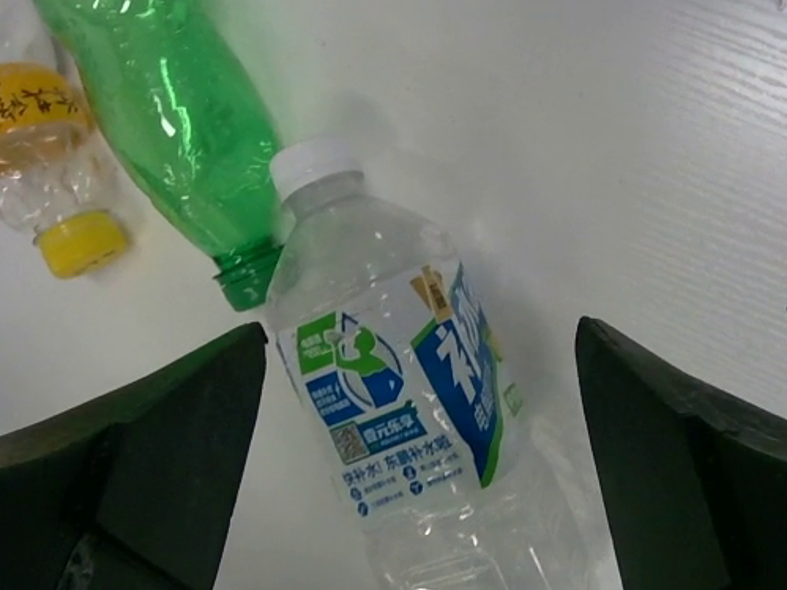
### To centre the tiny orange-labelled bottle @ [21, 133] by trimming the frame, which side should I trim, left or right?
right

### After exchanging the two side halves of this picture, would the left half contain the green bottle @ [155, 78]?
no

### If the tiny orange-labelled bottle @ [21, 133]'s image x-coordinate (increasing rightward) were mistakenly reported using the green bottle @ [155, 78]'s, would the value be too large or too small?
too large

